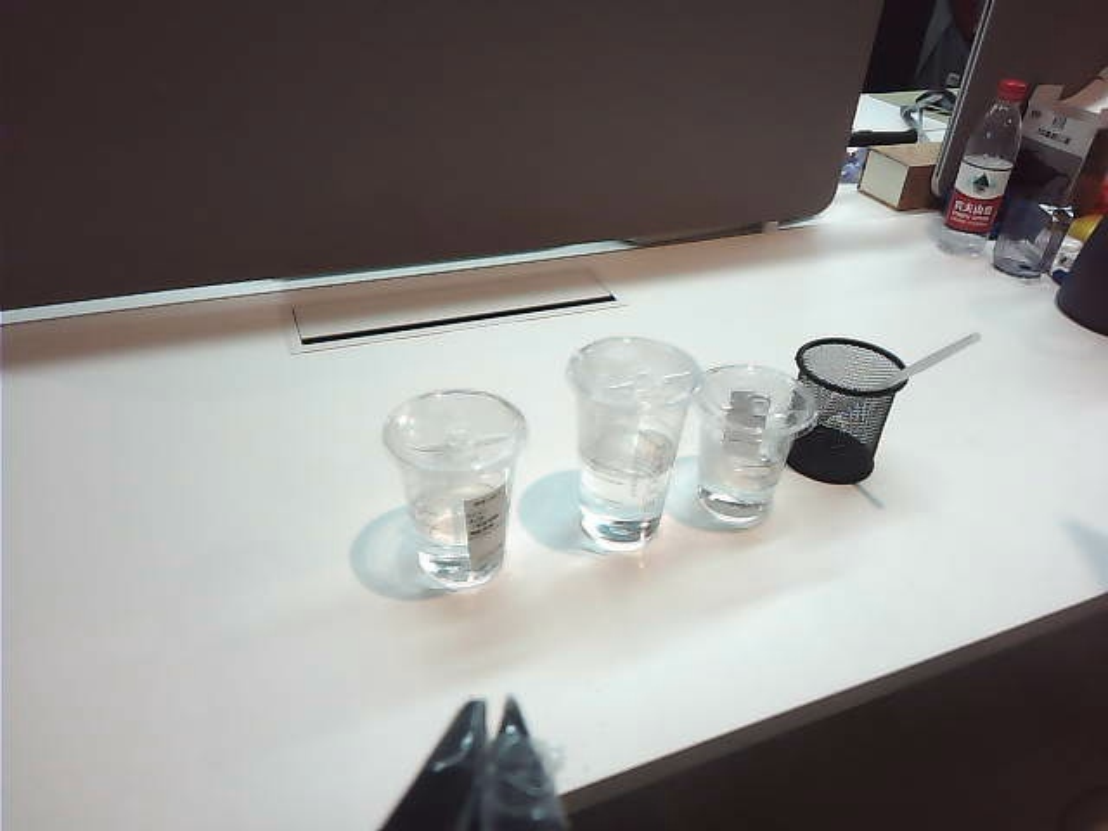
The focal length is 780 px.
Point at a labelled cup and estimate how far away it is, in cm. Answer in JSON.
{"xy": [456, 440], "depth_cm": 51.7}
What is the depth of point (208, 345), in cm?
84.4
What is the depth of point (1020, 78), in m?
1.178
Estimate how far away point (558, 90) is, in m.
0.927
